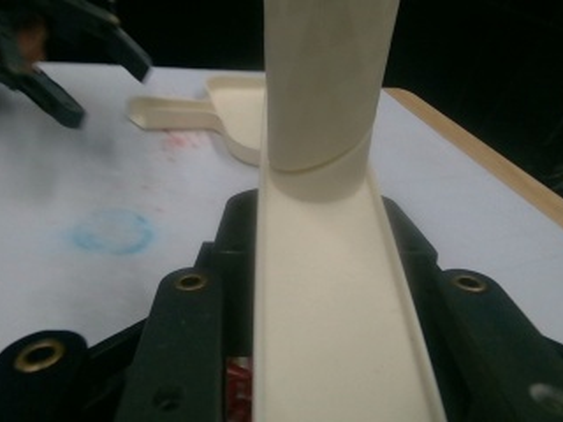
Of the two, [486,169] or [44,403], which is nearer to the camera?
[44,403]

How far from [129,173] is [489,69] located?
4.386 ft

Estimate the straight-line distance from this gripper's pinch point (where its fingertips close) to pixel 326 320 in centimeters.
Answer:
4.4

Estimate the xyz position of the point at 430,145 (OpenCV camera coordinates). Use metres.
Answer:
(0.178, -0.079, 0.458)

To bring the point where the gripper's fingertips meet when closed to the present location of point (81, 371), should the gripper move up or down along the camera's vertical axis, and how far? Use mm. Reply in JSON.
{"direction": "down", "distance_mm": 18}

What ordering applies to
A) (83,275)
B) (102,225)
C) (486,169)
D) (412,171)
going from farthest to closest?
(486,169)
(412,171)
(102,225)
(83,275)

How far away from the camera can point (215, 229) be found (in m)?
0.28

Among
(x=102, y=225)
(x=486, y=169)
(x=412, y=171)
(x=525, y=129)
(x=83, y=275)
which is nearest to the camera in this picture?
(x=83, y=275)

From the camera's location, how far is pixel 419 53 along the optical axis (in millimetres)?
1287

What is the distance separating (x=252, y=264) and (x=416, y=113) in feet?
1.76

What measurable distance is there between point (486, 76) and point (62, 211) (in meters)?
1.40

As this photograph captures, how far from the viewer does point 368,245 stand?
83 millimetres

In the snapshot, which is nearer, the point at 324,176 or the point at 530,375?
the point at 530,375

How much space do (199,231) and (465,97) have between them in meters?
1.36

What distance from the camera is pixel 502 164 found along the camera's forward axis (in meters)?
0.48

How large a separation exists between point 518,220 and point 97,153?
38.6 cm

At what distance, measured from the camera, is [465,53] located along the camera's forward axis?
1.29m

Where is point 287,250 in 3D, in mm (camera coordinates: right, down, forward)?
(1, 8, 82)

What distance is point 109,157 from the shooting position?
320mm

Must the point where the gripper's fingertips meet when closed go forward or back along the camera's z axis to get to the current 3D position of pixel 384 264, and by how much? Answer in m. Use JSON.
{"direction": "back", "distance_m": 0.033}

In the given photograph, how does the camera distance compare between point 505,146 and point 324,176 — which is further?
point 505,146

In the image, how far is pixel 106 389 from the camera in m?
0.06

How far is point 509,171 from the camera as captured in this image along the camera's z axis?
1.549 feet

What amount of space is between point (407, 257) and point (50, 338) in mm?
69

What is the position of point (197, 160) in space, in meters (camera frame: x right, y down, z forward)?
(-0.075, -0.045, 0.341)

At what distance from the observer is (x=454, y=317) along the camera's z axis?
0.06 metres

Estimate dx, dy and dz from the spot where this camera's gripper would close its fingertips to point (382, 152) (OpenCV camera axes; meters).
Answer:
(0.103, -0.071, 0.308)
